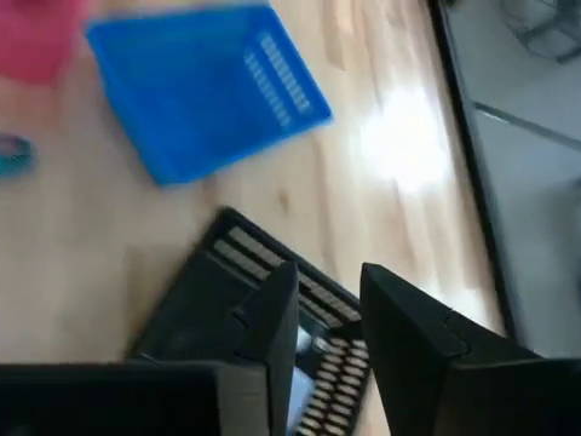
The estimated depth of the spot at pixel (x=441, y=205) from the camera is 0.456 m.
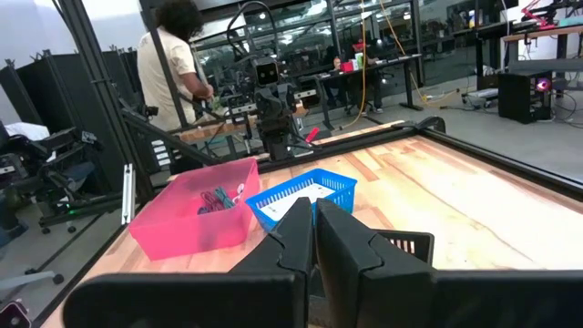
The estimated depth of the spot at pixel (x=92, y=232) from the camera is 2.793 m.
